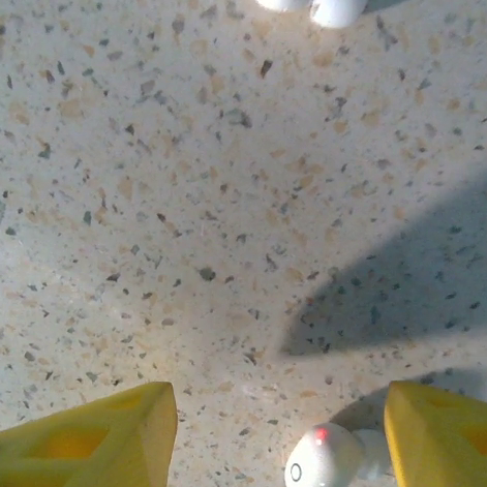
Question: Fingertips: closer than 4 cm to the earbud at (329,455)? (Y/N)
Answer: Y

